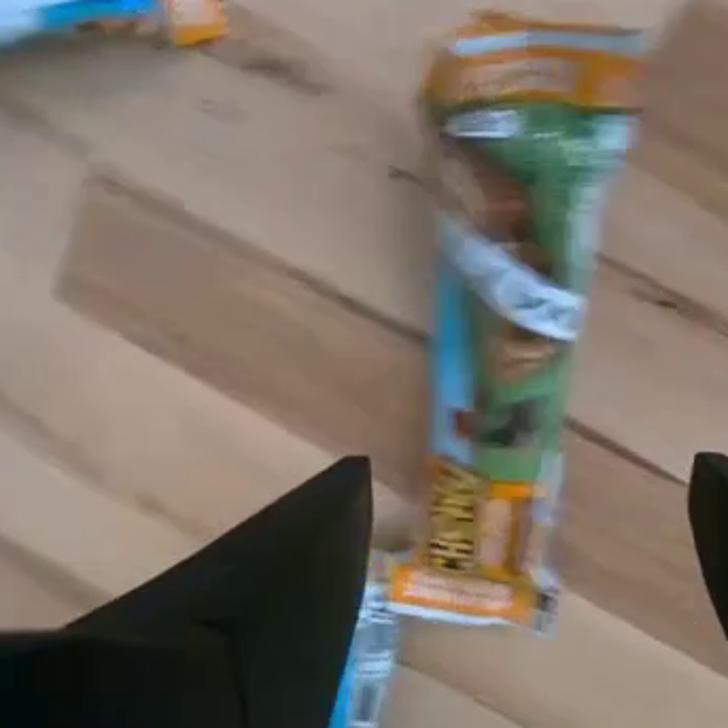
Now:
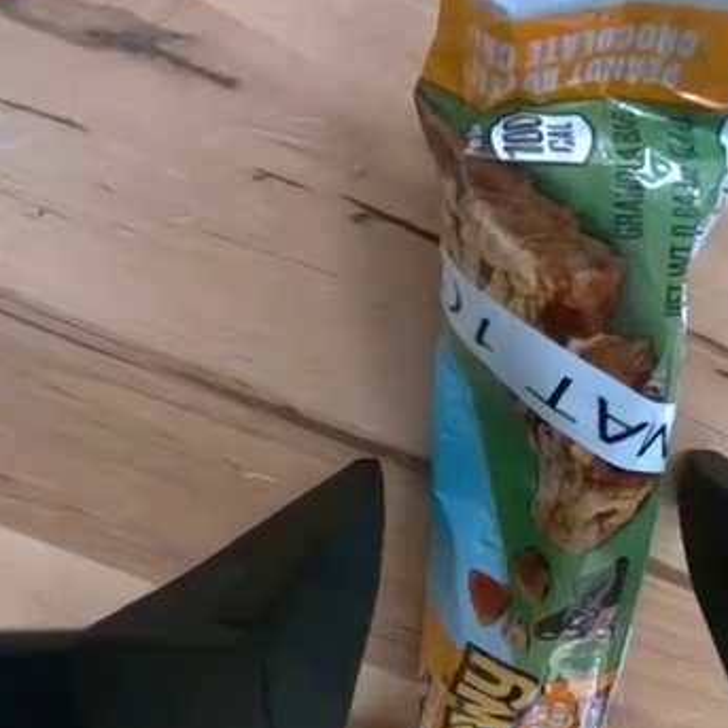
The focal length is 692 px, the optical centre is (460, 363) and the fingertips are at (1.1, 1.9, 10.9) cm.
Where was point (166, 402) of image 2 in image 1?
[279, 292]
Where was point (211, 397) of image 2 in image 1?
[303, 289]
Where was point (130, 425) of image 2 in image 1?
[258, 306]
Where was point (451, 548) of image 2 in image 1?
[436, 393]
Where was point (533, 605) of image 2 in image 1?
[484, 418]
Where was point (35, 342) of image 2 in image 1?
[211, 250]
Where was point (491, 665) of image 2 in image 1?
[455, 468]
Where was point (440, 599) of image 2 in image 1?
[429, 429]
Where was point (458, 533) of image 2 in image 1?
[442, 382]
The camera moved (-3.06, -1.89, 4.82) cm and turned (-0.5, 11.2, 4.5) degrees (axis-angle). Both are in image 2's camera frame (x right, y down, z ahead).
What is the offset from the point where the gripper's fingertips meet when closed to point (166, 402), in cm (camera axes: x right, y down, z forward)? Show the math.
In image 1: (279, 292)
Lens distortion: small
With the camera's turn undone = (279, 292) rotated by (0.5, -11.2, -4.5) degrees = (119, 301)
Disparity in y = 301 - 402 = -101 px
Pixels from centre = 301 - 363 = -62 px
Depth = (focal length * move down - pixels from centre * move ahead) / disparity = (692 * (-1.89) - (-62) * 4.82) / (-101) = (-1307.88 - (-298.84)) / (-101) = -1009.04 / (-101) = 10.0 cm
Right of the camera = (x - centre x) * depth / focal length = (166 - 460) * 10.0 / 692 = -4.2 cm
Down from the camera = (y - centre y) * depth / focal length = (402 - 363) * 10.0 / 692 = 0.6 cm
From the fingertips = (right, down, depth) - fingertips = (-4.2, 0.6, 10.0) - (1.1, 1.9, 10.9) = (-5.3, -1.3, -0.9) cm
If I closed now, would that point be between the fingertips? no
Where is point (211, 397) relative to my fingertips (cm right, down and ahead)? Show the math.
In image 1: (303, 289)
Lens distortion: small
With the camera's turn undone = (303, 289) rotated by (0.5, -11.2, -4.5) degrees = (146, 297)
Disparity in y = 297 - 397 = -100 px
Pixels from centre = 297 - 363 = -66 px
Depth = (focal length * move down - pixels from centre * move ahead) / disparity = (692 * (-1.89) - (-66) * 4.82) / (-100) = (-1307.88 - (-318.12)) / (-100) = -989.76 / (-100) = 9.9 cm
Right of the camera = (x - centre x) * depth / focal length = (211 - 460) * 9.9 / 692 = -3.6 cm
Down from the camera = (y - centre y) * depth / focal length = (397 - 363) * 9.9 / 692 = 0.5 cm
From the fingertips = (right, down, depth) - fingertips = (-3.6, 0.5, 9.9) - (1.1, 1.9, 10.9) = (-4.7, -1.4, -1.0) cm
If I closed now, would that point be between the fingertips? maybe
